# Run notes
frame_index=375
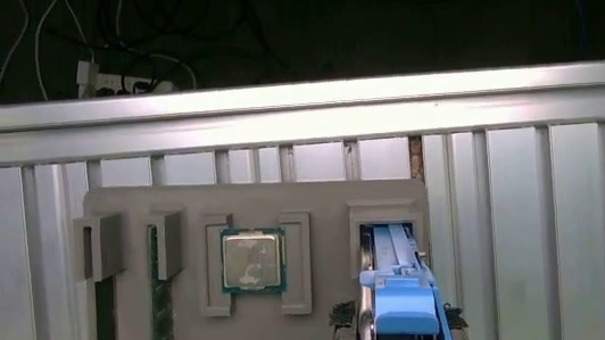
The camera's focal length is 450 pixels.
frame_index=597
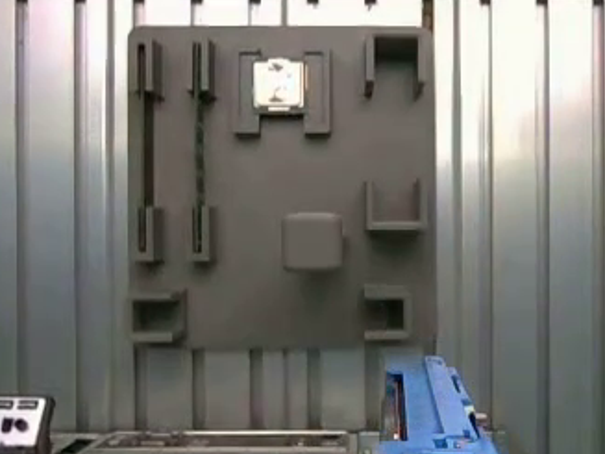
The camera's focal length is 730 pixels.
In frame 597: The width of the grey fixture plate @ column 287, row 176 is 0.200m.
